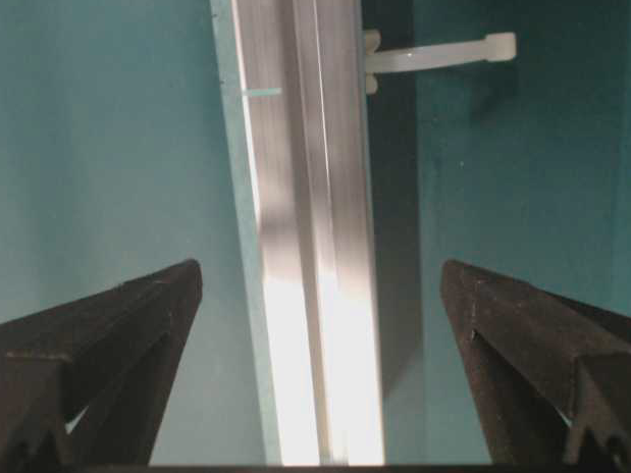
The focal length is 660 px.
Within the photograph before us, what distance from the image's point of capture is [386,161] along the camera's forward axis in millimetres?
220

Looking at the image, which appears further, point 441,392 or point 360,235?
point 441,392

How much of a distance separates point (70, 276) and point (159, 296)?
0.115 metres

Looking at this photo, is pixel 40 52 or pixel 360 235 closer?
pixel 360 235

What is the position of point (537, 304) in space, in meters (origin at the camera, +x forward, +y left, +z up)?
(0.114, -0.038, -0.012)

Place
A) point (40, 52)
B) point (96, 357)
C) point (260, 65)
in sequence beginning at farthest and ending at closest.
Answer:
1. point (40, 52)
2. point (260, 65)
3. point (96, 357)

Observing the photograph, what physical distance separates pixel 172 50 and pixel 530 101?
0.115 meters

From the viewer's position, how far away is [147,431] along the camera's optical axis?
127mm

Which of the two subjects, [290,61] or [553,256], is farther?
[553,256]

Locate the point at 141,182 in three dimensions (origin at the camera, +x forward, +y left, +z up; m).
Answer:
(0.221, 0.058, 0.018)

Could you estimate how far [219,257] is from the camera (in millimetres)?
230

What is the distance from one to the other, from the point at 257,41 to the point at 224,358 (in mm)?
127

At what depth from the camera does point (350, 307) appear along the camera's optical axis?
174 mm

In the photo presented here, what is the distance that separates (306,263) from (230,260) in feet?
0.216

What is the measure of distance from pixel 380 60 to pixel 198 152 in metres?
0.067

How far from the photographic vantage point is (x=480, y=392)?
135mm

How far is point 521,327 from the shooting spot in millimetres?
111

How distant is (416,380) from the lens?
24.5 cm

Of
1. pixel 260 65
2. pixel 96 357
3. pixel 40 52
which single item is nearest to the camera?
pixel 96 357

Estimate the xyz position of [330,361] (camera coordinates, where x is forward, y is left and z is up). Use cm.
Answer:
(17.9, -0.4, -3.4)

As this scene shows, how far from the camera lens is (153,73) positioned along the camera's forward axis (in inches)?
8.28

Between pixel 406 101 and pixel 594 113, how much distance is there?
6.2 cm

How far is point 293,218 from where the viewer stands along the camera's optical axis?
6.49 inches
